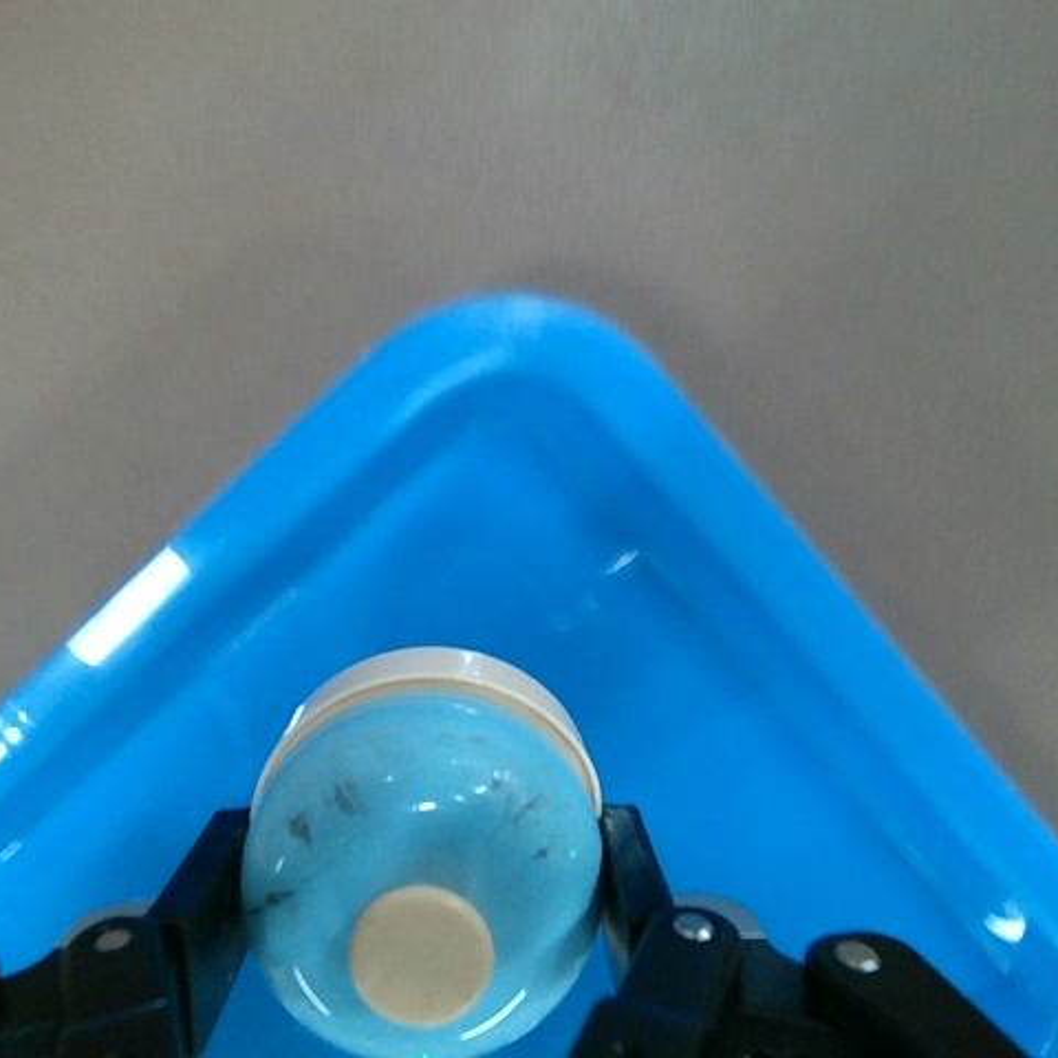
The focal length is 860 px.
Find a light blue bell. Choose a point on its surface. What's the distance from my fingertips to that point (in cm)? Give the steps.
Where the fingertips would meet: pixel (424, 843), depth ≈ 16.4 cm
Light blue bell: pixel (426, 865), depth ≈ 11.9 cm
Ahead = object depth − fingertip depth = 11.9 − 16.4 = -4.5 cm
Right of the fingertips ≈ 0.3 cm
Down from the fingertips ≈ -1.3 cm
Straight-line distance = √(ahead² + right² + down²) = √((-4.5)² + 0.3² + (-1.3)²) = 4.7 cm
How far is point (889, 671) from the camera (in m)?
0.169
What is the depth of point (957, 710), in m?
0.204
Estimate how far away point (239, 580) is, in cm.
16.5
